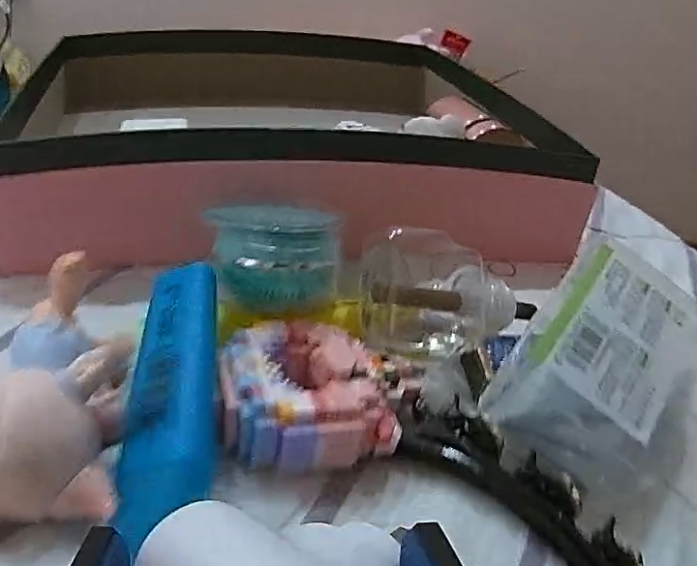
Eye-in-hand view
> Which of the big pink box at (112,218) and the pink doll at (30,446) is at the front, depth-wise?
Closer: the pink doll
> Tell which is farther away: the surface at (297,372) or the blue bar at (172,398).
The surface at (297,372) is more distant.
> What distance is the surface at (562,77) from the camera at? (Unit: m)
1.62 m.
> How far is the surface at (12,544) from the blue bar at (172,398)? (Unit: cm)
That's roughly 6 cm.
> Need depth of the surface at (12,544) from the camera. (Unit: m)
I'd say 0.12 m.
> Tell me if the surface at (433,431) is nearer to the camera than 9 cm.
no
